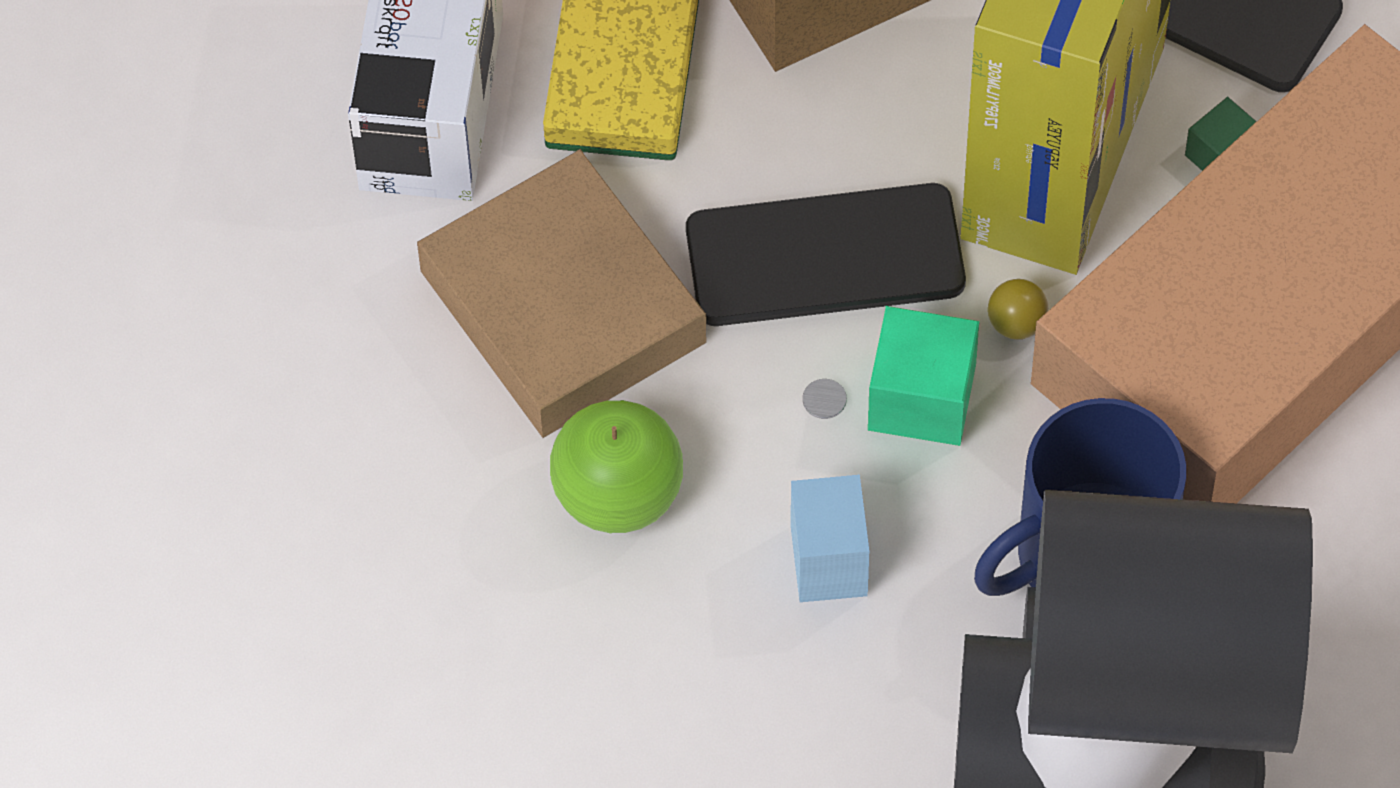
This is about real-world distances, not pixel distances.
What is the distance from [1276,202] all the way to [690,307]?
309 millimetres

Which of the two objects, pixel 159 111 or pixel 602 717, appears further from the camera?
pixel 159 111

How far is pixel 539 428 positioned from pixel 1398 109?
0.479 meters

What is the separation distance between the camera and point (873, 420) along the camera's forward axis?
2.521 metres

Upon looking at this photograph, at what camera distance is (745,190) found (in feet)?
8.544

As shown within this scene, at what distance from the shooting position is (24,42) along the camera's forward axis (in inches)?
104.53

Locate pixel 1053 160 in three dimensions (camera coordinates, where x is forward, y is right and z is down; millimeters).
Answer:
(2485, 181, -119)

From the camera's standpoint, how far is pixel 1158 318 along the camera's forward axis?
97.83 inches

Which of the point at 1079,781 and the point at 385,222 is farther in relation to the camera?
the point at 385,222

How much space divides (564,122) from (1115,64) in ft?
1.041

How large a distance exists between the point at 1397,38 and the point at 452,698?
640 mm

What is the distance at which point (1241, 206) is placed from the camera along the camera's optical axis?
8.254ft

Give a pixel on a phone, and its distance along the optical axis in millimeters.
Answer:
[825,254], 2575 millimeters

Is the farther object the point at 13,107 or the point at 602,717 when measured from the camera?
the point at 13,107

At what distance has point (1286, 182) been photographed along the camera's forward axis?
252.2 centimetres

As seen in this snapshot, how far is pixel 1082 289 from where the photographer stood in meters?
2.493

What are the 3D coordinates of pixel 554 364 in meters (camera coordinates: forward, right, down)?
(2.517, -0.075, -0.015)

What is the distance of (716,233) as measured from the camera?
2.582 metres
